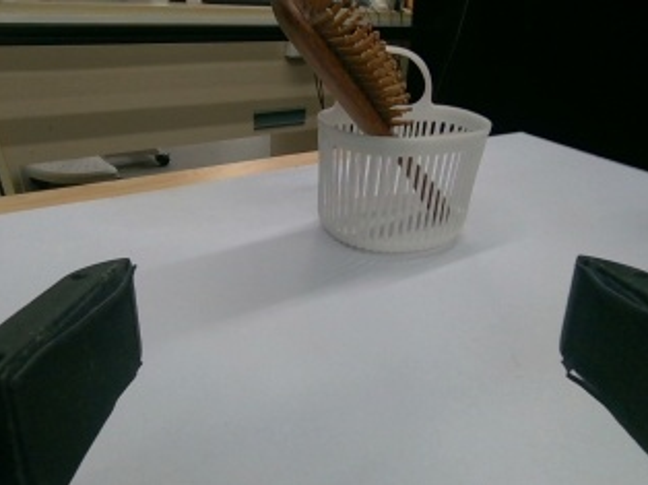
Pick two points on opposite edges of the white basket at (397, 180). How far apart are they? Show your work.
Physical span ≈ 12.4 cm
Edge pixels: (319, 131), (476, 175)
Span in the image = √((476 − 319)² + (175 − 131)²) = 163 px
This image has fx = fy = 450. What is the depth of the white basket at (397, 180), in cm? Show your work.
Depth = focal length × physical span ÷ span in the image = 450 × 12.4 ÷ 163 = 34.2 cm
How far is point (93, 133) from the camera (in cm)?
135.2
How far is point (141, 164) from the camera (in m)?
2.075
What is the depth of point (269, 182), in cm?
46.8
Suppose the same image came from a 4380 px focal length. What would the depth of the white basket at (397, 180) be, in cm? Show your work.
Depth = focal length × physical span ÷ span in the image = 4380 × 12.4 ÷ 163 = 333.2 cm
